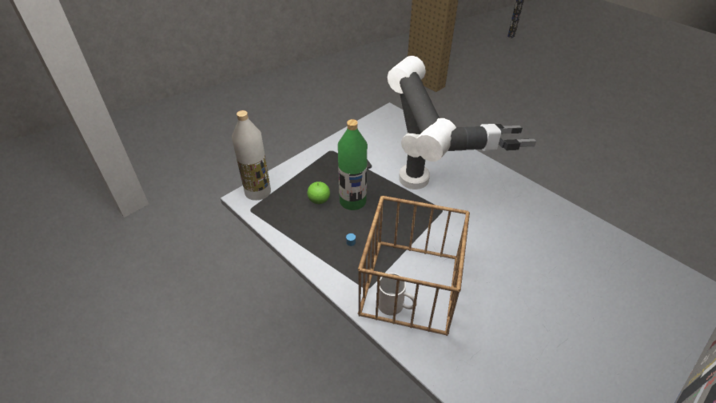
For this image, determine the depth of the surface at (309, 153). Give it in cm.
172 centimeters.
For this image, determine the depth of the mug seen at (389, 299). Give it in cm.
119 centimeters.
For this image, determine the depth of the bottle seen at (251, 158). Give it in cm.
142 centimeters.
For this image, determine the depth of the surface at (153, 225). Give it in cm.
263 centimeters.
